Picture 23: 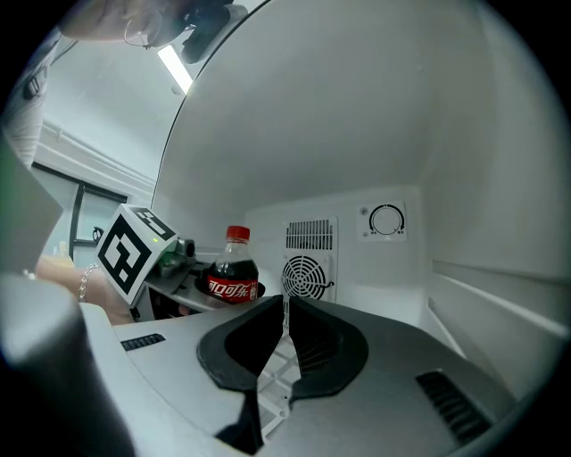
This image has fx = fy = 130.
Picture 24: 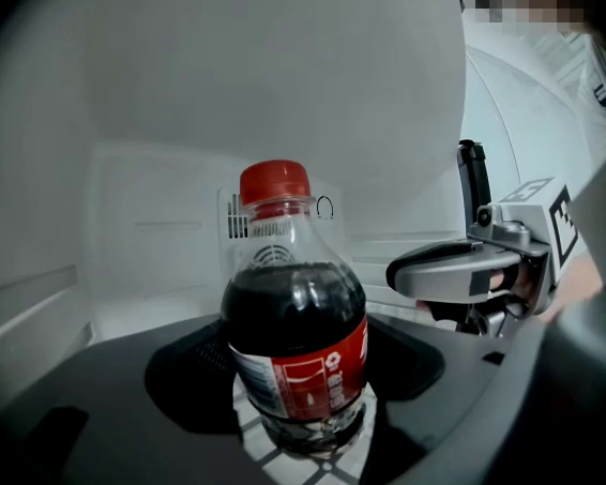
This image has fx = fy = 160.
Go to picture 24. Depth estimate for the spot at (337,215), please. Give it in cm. 28.5
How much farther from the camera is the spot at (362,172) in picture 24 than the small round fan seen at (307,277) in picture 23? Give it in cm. 3.6
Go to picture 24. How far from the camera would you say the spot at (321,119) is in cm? 10.9
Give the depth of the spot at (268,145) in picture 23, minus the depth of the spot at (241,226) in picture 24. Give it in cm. -4.7
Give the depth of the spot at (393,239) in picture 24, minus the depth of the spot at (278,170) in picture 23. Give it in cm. 8.8
